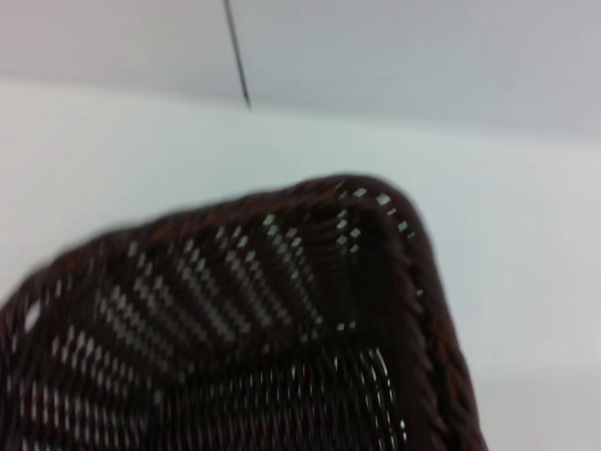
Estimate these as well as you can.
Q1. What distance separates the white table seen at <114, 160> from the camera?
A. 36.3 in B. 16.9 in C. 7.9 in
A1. B

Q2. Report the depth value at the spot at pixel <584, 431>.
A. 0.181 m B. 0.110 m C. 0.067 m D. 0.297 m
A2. D

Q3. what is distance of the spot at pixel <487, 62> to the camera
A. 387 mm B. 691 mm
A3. A

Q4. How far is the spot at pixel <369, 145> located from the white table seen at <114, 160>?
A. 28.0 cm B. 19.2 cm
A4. B

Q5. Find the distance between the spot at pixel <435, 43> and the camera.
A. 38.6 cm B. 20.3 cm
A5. A

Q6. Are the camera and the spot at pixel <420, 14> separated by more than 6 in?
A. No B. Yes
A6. B

